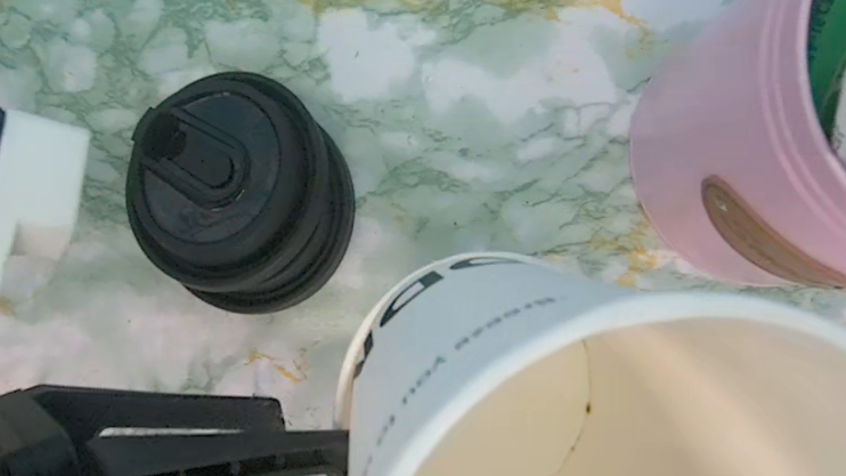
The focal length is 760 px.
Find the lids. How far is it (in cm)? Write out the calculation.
Location: (238, 192)
Endpoints: (161, 101), (315, 291)
Apparent span = √((315 − 161)² + (291 − 101)²) = 245 px
True span ≈ 10.0 cm
Distance = focal length × true span ÷ apparent span = 760 × 10.0 ÷ 245 = 31.0 cm
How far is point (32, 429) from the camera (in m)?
0.186
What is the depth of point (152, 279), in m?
0.356
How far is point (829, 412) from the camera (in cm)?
11.1
